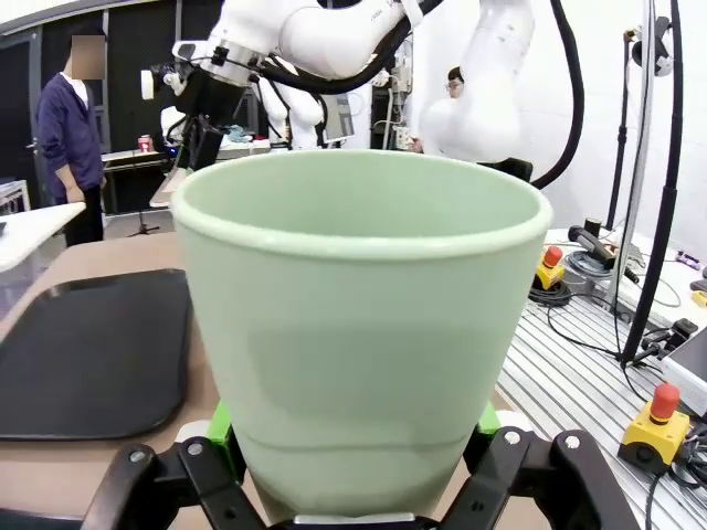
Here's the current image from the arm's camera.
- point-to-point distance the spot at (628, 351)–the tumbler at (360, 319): 63.9 cm
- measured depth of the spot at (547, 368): 60.2 cm
